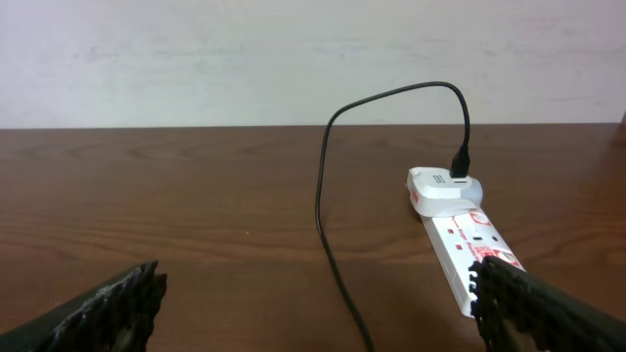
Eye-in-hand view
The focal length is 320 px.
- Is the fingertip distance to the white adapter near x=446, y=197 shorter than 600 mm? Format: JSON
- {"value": true}
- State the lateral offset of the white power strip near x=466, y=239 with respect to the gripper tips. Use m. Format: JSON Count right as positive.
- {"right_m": 0.149}
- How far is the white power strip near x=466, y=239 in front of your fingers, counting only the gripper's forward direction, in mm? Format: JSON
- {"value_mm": 181}
